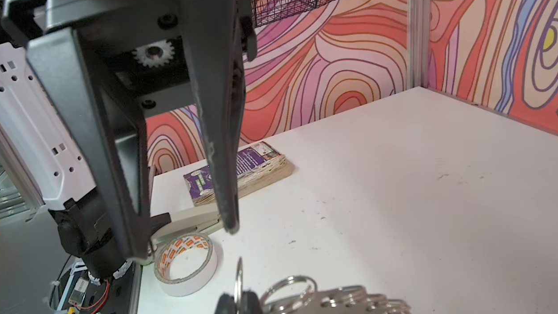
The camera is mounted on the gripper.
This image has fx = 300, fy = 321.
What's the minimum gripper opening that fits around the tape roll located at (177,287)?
I'd estimate 0.087m.

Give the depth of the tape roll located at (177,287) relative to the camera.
Looks like 0.407m.

